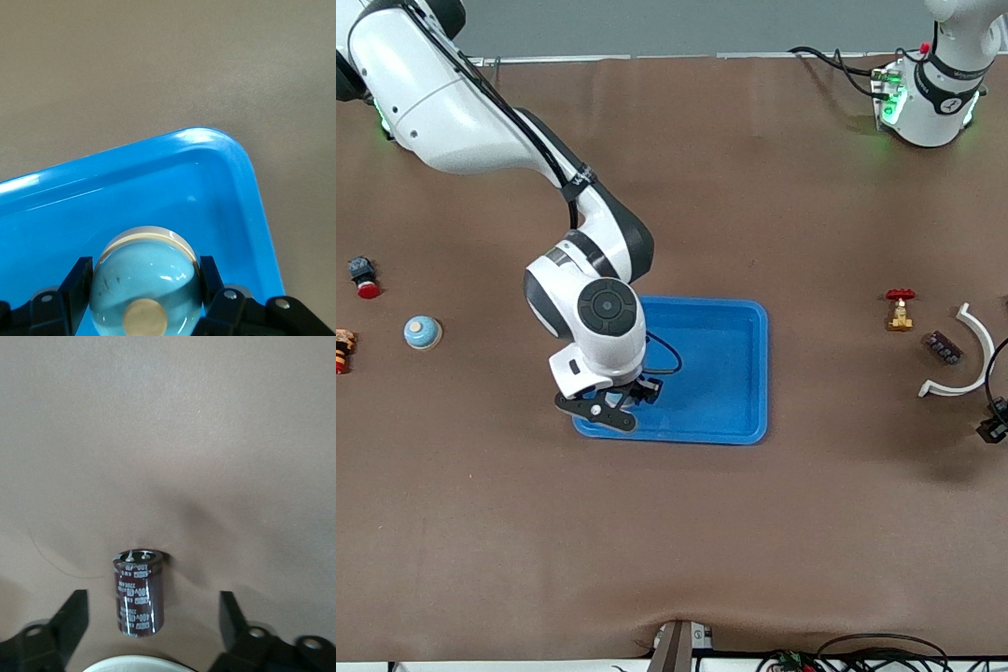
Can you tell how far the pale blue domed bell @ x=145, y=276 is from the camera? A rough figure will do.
13 cm

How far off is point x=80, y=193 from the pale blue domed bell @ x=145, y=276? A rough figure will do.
9 cm

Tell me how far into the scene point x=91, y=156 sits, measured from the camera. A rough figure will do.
17 cm

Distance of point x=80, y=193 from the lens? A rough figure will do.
20 cm

